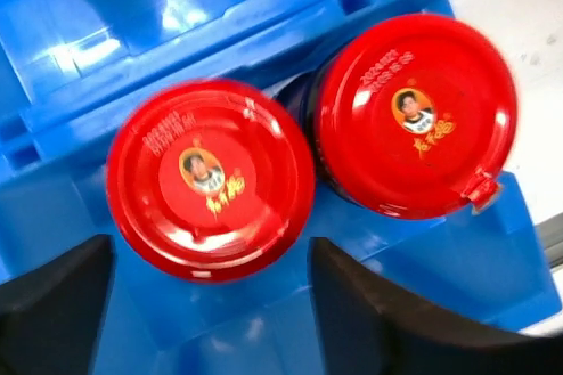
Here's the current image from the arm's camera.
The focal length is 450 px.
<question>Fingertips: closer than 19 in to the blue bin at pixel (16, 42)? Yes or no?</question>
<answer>yes</answer>
